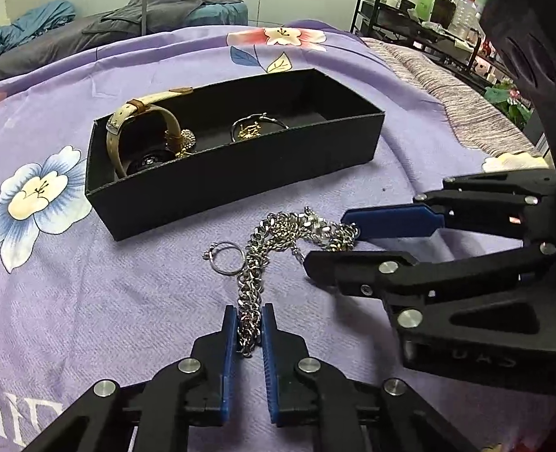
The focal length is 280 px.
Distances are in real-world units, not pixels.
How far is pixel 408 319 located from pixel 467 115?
1.409 ft

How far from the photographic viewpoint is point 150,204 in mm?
141

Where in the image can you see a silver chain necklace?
(273,235)

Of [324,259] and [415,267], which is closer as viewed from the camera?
[415,267]

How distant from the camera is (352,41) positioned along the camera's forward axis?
40.0cm

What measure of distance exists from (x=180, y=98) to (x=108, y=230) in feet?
0.375

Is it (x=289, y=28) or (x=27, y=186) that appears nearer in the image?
(x=27, y=186)

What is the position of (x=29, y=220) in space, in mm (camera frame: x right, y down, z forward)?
(-187, -8, 149)

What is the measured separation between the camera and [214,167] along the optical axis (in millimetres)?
144

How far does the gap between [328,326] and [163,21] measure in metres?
0.892

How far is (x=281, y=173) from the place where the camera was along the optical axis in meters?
0.171

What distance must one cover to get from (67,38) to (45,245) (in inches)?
40.42

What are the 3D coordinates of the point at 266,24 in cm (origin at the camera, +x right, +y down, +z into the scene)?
(-3.0, -100.1, 111.8)

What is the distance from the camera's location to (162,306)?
0.124 metres

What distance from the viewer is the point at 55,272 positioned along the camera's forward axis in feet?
0.414

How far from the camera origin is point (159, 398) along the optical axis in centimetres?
5.8

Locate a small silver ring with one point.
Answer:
[226,258]

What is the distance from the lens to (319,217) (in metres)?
0.164

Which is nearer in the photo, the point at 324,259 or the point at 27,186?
the point at 324,259

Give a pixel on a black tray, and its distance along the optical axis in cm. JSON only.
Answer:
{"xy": [233, 181], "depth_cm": 15.8}
